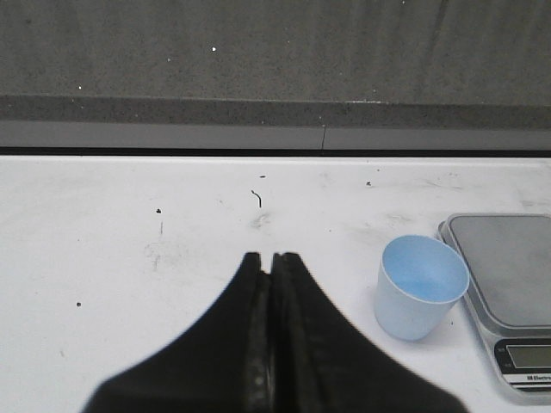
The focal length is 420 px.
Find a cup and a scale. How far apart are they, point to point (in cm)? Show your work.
Cup: at (424, 275), depth ≈ 42.7 cm
Scale: at (504, 249), depth ≈ 45.4 cm
Offset in the image plane ≈ 9.7 cm
Depth offset = 45.4 − 42.7 = 2.7 cm
Straight-line distance = √(offset in the image plane² + depth offset²) = √(9.7² + 2.7²) = 10.1 cm
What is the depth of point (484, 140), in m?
0.627
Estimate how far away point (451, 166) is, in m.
0.620
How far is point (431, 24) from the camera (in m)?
0.779
